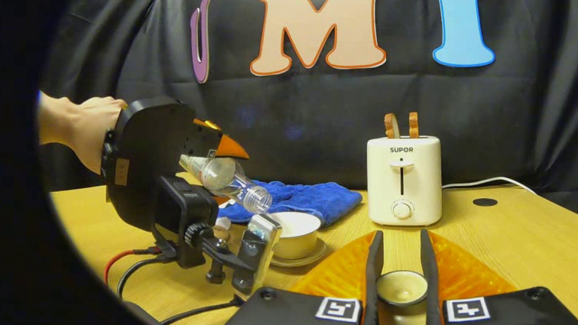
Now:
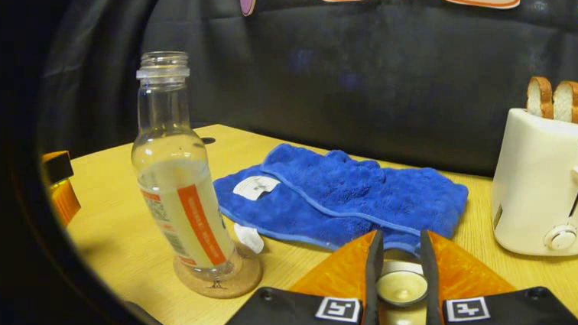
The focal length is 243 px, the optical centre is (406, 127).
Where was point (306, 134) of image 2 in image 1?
[256, 173]
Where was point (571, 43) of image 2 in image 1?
[427, 82]
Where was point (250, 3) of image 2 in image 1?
[203, 74]
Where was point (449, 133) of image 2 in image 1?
[349, 160]
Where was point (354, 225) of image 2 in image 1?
hidden
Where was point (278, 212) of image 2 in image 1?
[239, 213]
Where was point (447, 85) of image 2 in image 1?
[341, 126]
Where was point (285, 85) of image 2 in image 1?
[235, 136]
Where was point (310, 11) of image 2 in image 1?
[247, 81]
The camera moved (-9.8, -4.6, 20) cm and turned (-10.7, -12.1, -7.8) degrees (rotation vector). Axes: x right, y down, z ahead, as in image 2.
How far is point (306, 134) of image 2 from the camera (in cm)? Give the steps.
In image 1: (256, 173)
Lens distortion: too large to triangulate
Estimated depth ~ 52.0 cm
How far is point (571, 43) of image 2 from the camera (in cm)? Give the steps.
In image 1: (427, 82)
Lens distortion: too large to triangulate
Estimated depth ~ 34.6 cm
